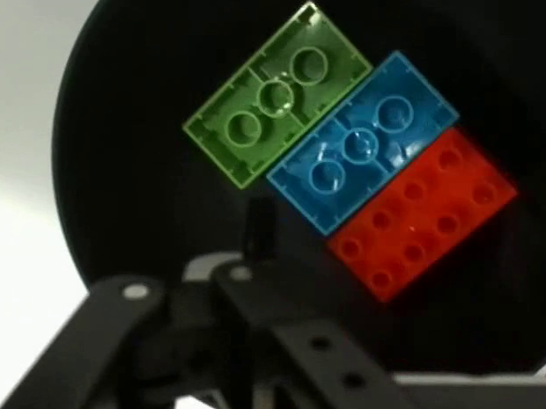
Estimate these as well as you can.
Side to side, the width of the blue block @ <392, 116> is about 30 mm.
The longest measurement of the green block @ <306, 68> is around 61 mm.
The green block @ <306, 68> and the red block @ <451, 189> sit about 63 mm from each other.
Based on the photo, the length of the red block @ <451, 189> is estimated at 58 mm.
Based on the photo, the length of the blue block @ <392, 116> is estimated at 60 mm.
The physical width of the green block @ <306, 68> comes out to 31 mm.
The width of the red block @ <451, 189> is 29 mm.
